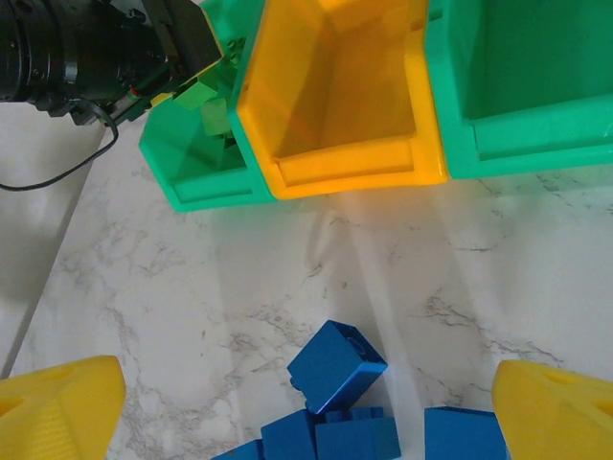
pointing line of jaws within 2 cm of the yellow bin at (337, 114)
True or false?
false

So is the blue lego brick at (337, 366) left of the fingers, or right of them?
right

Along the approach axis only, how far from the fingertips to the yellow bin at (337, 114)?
23.9 cm

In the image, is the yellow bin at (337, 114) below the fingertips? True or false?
false

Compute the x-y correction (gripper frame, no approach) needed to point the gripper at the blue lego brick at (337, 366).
1.5 cm right / 7.4 cm down

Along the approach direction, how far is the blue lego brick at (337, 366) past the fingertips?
8.0 cm

